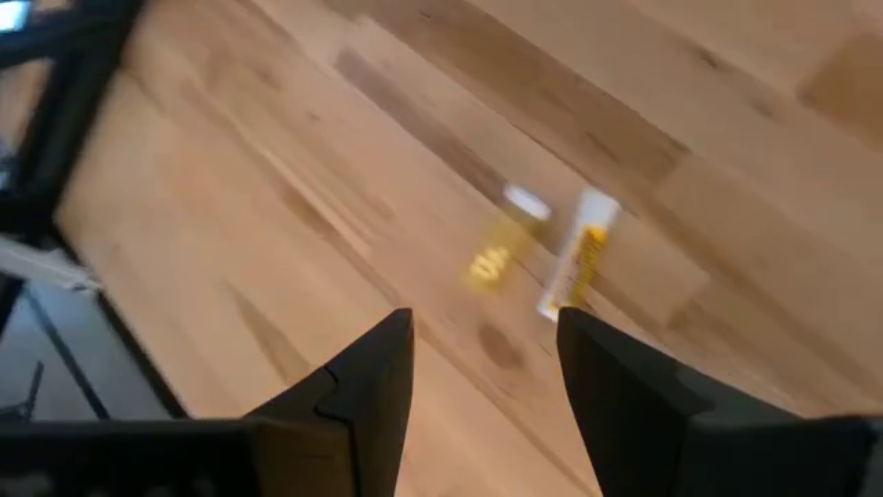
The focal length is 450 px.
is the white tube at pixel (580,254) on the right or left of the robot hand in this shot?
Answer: Right
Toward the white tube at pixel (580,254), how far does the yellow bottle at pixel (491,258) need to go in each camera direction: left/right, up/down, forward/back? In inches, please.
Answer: 1.8 inches to the right, then 0.1 inches up, then 1.0 inches back
